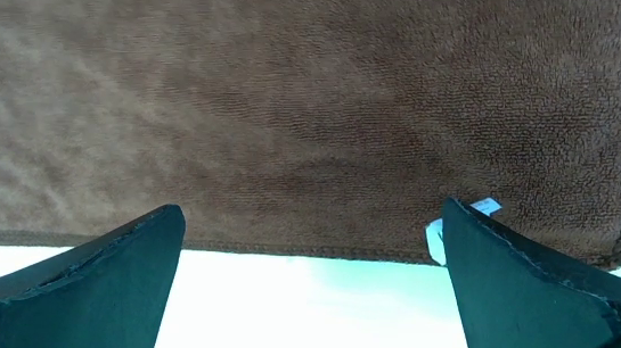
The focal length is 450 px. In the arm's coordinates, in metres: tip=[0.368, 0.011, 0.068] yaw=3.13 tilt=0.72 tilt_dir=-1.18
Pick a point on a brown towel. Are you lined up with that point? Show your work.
Brown towel: at (300, 60)
Going straight down, the gripper lands at: (347, 178)
Error right in the image ~ -0.019 m
Error up in the image ~ 0.049 m
Image right, in the arm's axes = (cos(yaw), sin(yaw)) = (cos(3.13), sin(3.13)) = (-1.000, 0.012)
Image up, in the arm's axes = (-sin(yaw), cos(yaw)) = (-0.012, -1.000)
Move = error right * image right + error up * image up = -0.019 * (-1.000, 0.012) + 0.049 * (-0.012, -1.000) = (0.018, -0.049) m
Goal = tip + move = (0.368, 0.011) + (0.018, -0.049) = (0.386, -0.038) m
Distance to move = sqrt(0.018**2 + (-0.049)**2) = 0.052 m
Lined up (within 0.02 m)? 0.052 >= 0.02, so no
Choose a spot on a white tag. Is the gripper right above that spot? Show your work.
White tag: at (432, 241)
Going straight down, the gripper lands at: (347, 178)
Error right in the image ~ 0.036 m
Error up in the image ~ -0.023 m
Image right, in the arm's axes = (cos(yaw), sin(yaw)) = (cos(3.13), sin(3.13)) = (-1.000, 0.012)
Image up, in the arm's axes = (-sin(yaw), cos(yaw)) = (-0.012, -1.000)
Move = error right * image right + error up * image up = 0.036 * (-1.000, 0.012) + (-0.023) * (-0.012, -1.000) = (-0.036, 0.023) m
Goal = tip + move = (0.368, 0.011) + (-0.036, 0.023) = (0.332, 0.034) m
Distance to move = sqrt((-0.036)**2 + 0.023**2) = 0.043 m
Lined up (within 0.02 m)? 0.043 >= 0.02, so no
